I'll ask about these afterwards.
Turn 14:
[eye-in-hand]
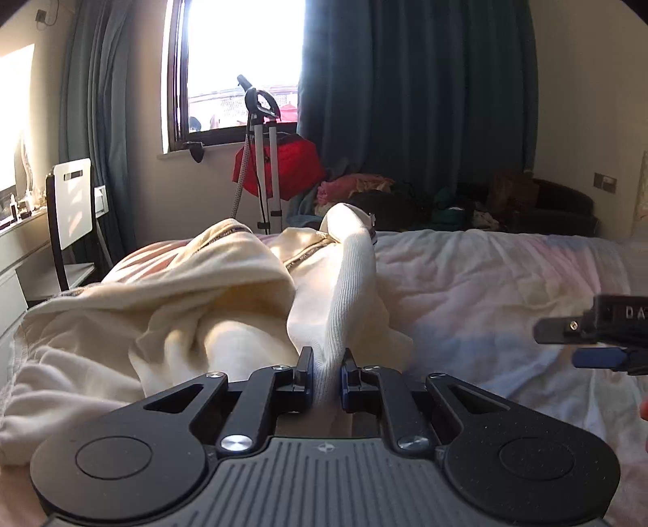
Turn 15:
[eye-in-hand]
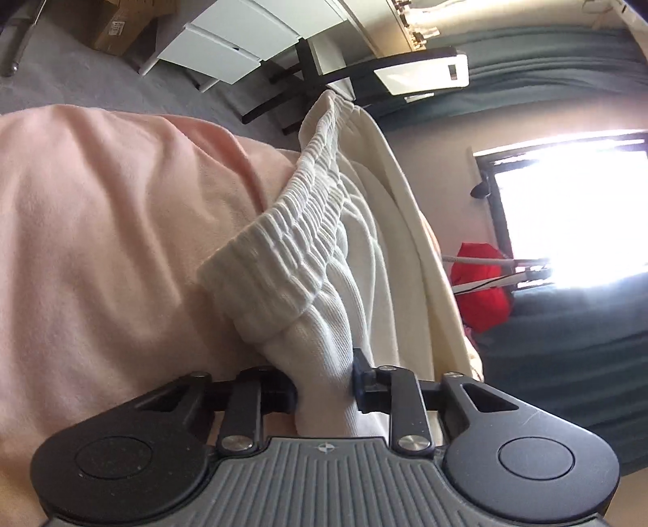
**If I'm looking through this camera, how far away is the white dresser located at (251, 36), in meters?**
0.686 meters

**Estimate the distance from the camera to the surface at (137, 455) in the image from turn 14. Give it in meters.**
0.048 meters

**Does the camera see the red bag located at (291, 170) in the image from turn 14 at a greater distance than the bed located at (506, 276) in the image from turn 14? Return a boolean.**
true

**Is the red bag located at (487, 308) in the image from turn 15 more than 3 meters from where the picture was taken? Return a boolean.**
false

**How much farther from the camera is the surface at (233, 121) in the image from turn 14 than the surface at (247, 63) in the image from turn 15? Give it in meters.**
0.731 meters

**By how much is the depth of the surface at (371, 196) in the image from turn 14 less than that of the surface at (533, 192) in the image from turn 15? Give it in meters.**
0.255 meters

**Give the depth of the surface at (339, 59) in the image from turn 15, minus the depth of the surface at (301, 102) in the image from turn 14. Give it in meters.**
-0.190 meters

